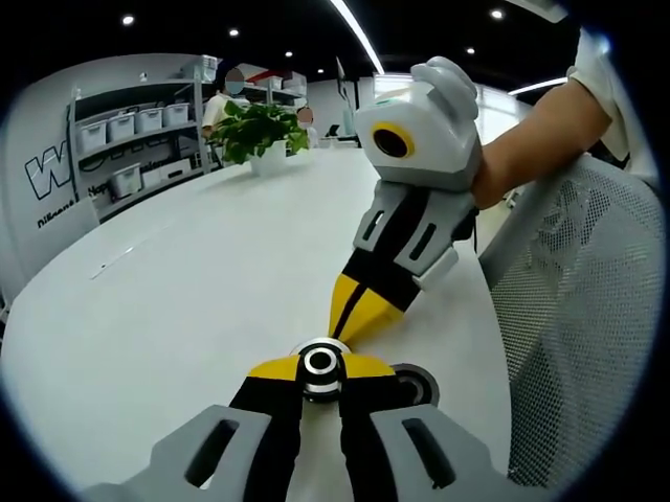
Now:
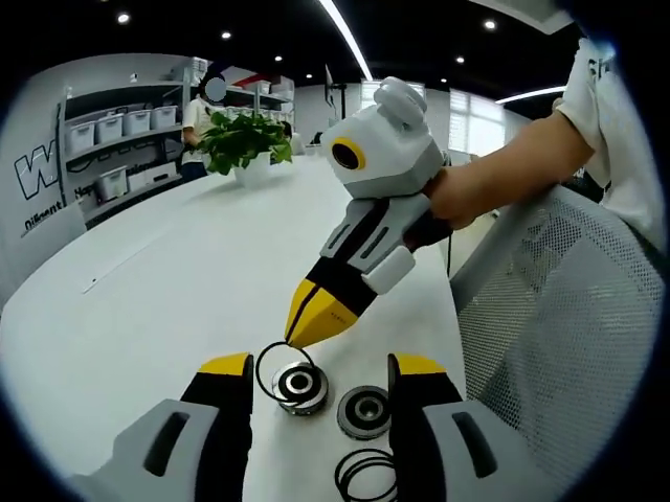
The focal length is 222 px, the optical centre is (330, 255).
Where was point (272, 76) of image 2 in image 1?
[284, 72]
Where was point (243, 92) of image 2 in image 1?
[255, 88]
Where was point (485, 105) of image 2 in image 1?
[497, 96]
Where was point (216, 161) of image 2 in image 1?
[230, 151]
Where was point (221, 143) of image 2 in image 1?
[235, 133]
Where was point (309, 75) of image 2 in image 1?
[320, 70]
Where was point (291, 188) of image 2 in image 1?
[309, 177]
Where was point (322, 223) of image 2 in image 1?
[344, 207]
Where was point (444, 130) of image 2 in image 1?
hidden
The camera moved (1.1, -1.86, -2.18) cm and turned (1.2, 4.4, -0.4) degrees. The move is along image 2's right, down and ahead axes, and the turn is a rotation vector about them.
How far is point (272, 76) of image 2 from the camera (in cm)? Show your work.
Match in image 1: (284, 72)
Lens distortion: too large to triangulate
Depth by eye ≈ 333.7 cm
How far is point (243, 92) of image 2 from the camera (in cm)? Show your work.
Match in image 1: (255, 88)
Lens distortion: too large to triangulate
Depth by eye ≈ 243.9 cm
